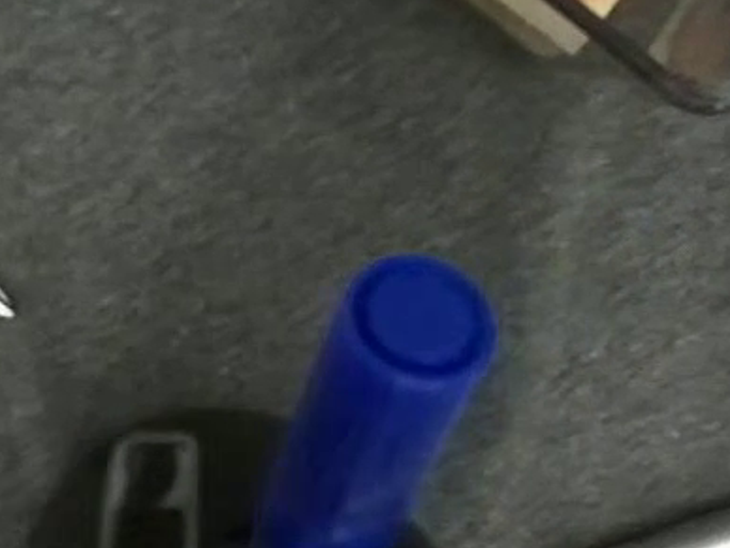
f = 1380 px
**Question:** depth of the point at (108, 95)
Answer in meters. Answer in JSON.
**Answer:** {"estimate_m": 0.280}

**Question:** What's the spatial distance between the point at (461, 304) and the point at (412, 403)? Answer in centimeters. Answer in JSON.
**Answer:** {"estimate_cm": 1.1}

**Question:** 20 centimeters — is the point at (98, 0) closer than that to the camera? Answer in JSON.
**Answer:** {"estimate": false}

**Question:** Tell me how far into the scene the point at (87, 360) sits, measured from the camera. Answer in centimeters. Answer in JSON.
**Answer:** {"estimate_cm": 28.4}

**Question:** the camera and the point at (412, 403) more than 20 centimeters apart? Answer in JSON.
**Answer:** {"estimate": false}

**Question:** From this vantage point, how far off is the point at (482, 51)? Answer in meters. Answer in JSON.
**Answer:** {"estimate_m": 0.296}

